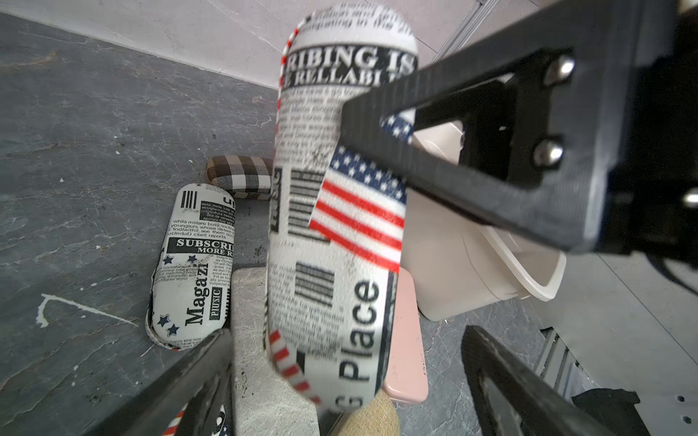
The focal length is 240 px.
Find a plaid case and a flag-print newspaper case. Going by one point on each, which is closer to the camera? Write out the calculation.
Plaid case: pixel (238, 174), depth ≈ 31.3 cm
Flag-print newspaper case: pixel (338, 198), depth ≈ 8.7 cm
Compare the depths: 8.7 < 31.3
Closer: flag-print newspaper case
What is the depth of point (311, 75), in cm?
9.0
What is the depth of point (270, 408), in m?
0.20
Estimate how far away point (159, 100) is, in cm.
35.9
